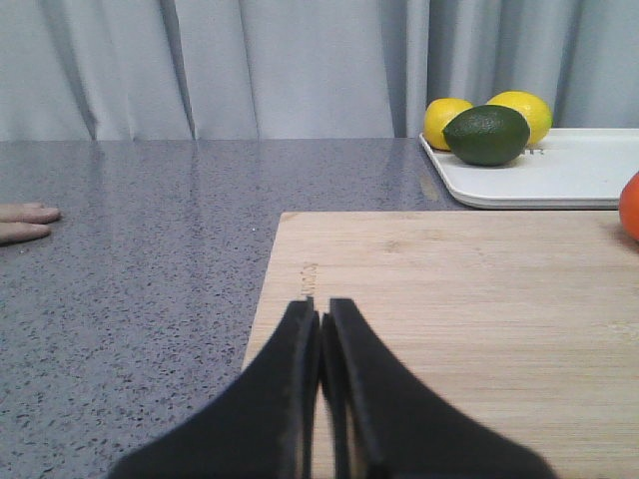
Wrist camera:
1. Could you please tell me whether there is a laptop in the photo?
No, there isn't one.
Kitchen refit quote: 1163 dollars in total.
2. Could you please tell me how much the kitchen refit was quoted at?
The kitchen refit was quoted at 1163 dollars.
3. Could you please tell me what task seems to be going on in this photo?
A gripper is held over a wooden board, perhaps getting ready to move the fruit or vegetables nearby.
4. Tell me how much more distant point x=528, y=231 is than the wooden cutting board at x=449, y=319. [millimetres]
It's 98 mm farther away.
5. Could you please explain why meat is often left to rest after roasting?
Resting lets the juices settle, so less of them run out when the meat is carved.
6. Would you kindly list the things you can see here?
Wooden board, white tray or board, yellow and dark green produce, red-orange round item, tan finger-like objects, speckled counter, pale curtain, dark gripper
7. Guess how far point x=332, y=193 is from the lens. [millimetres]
I'd say 477 mm.
